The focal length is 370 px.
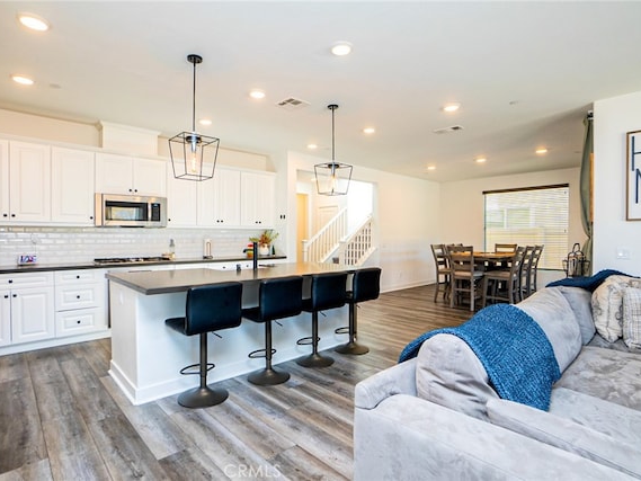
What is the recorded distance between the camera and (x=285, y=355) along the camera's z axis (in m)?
3.77

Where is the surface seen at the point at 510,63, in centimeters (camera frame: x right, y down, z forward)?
(156, -145, 306)

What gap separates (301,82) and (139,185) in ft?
9.13

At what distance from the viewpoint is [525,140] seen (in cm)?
556

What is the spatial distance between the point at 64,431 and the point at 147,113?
3294 millimetres

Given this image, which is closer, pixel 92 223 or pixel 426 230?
pixel 92 223

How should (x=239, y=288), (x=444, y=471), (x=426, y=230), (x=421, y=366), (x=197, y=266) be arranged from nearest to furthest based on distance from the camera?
(x=444, y=471), (x=421, y=366), (x=239, y=288), (x=197, y=266), (x=426, y=230)

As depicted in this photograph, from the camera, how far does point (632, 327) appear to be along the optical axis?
2719 mm

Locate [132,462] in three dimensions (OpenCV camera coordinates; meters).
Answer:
(-1.07, 1.26, 2.06)

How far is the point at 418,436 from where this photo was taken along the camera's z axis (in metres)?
1.26

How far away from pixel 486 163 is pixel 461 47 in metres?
5.04

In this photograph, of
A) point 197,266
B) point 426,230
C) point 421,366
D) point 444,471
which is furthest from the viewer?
point 426,230

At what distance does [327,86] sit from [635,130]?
10.1 feet

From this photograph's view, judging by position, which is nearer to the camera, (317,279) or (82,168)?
(317,279)

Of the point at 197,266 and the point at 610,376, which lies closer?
the point at 610,376

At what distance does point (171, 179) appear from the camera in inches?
203

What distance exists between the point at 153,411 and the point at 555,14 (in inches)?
150

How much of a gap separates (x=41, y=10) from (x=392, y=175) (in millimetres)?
6865

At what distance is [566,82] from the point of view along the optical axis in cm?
347

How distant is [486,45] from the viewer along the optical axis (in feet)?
9.07

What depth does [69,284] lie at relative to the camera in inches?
163

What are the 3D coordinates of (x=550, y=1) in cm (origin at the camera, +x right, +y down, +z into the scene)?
(138, -144, 225)

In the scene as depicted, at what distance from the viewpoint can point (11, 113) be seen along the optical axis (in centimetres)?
415
